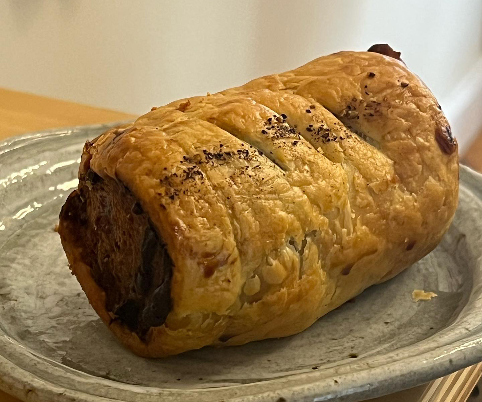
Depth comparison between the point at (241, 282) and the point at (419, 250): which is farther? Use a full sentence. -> Checking the point at (241, 282) against the point at (419, 250), the farther from the camera turns out to be the point at (419, 250).
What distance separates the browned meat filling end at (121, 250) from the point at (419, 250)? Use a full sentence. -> The browned meat filling end at (121, 250) and the point at (419, 250) are 3.5 inches apart.
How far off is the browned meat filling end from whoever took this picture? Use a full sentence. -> The distance from the camera to the browned meat filling end is 9.4 inches.
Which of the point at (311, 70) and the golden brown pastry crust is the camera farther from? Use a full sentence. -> Looking at the point at (311, 70) and the golden brown pastry crust, the one further back is the point at (311, 70).
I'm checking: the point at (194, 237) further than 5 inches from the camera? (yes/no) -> Yes
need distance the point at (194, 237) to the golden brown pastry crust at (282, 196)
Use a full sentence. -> distance from the point at (194, 237) to the golden brown pastry crust at (282, 196) is roughly 1.1 inches
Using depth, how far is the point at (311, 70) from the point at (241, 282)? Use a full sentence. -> The Euclidean distance from the point at (311, 70) to the point at (241, 282) measures 3.0 inches.
